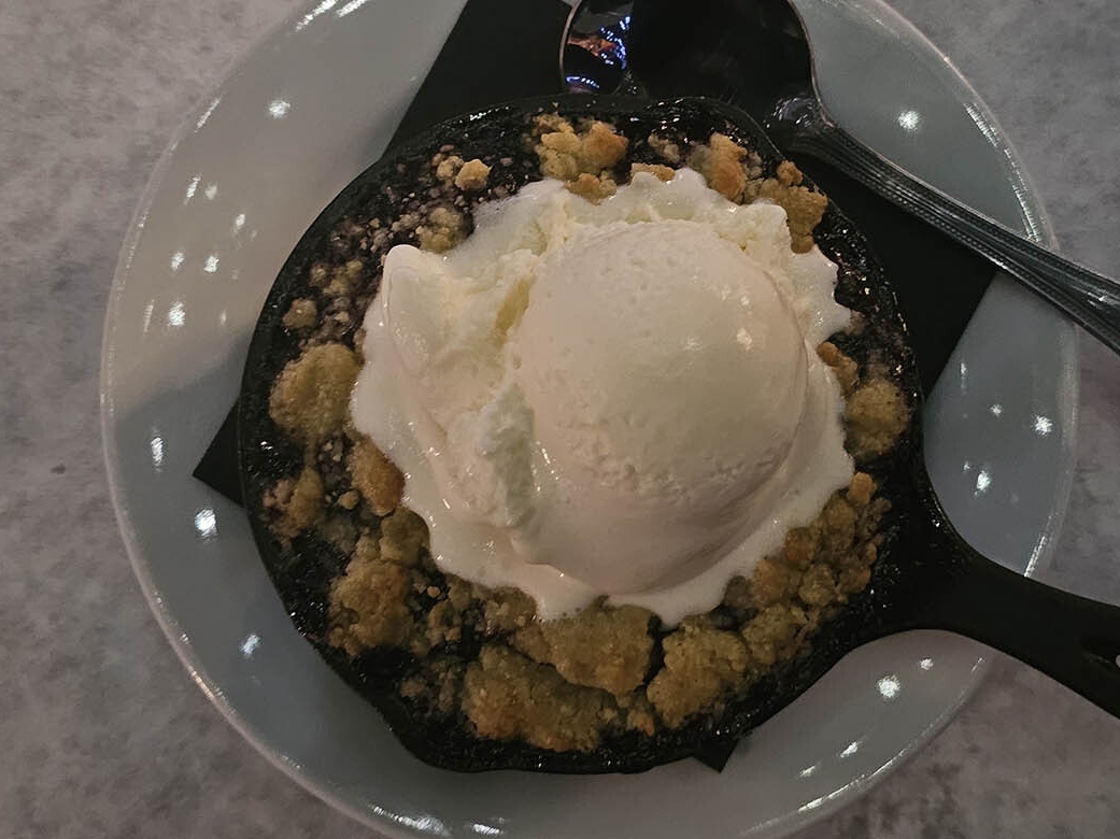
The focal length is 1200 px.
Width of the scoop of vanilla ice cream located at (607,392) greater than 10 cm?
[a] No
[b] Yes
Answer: [a] No
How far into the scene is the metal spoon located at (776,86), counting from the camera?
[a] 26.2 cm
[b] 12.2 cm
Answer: [a] 26.2 cm
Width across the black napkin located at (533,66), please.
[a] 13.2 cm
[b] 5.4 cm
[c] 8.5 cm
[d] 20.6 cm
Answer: [a] 13.2 cm
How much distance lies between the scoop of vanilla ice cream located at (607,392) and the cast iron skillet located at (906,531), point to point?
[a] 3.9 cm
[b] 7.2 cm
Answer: [b] 7.2 cm
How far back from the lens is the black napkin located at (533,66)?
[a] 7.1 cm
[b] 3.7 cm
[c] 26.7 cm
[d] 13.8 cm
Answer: [c] 26.7 cm
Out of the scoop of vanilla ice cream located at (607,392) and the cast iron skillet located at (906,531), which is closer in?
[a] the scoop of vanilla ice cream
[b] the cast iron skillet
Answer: [a] the scoop of vanilla ice cream
